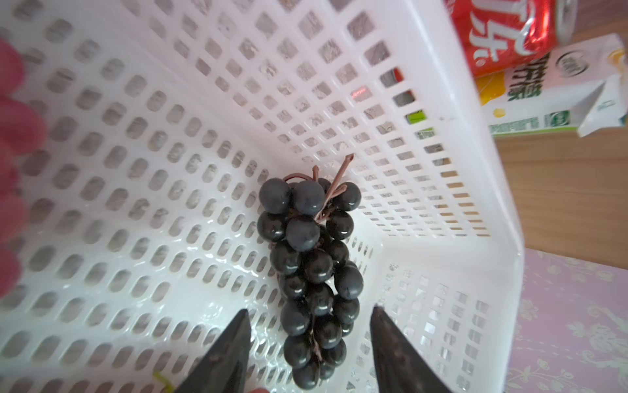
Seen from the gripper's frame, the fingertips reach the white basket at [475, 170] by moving 7.8 centimetres to the right, 5.0 centimetres up and 3.6 centimetres forward.
